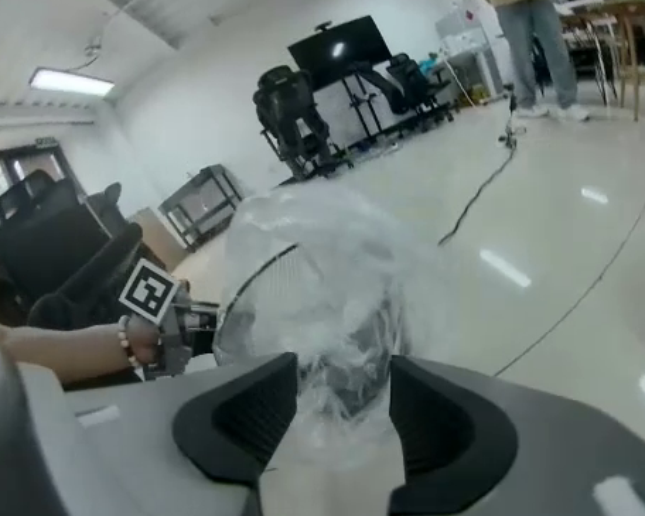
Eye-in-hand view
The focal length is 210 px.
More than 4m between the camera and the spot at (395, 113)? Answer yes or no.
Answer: no
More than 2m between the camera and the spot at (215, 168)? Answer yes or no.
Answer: yes
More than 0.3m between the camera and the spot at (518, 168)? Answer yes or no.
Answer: yes
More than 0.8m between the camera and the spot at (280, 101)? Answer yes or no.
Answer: yes
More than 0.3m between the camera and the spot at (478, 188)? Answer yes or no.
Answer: yes
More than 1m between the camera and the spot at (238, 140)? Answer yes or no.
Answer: yes
